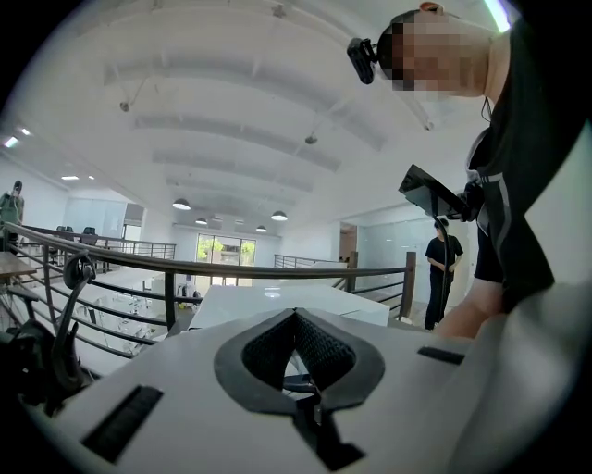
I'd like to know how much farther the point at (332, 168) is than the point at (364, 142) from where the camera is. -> 139 centimetres
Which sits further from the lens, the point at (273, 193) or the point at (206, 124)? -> The point at (273, 193)
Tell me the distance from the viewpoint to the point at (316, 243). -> 520 centimetres
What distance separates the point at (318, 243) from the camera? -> 511 centimetres
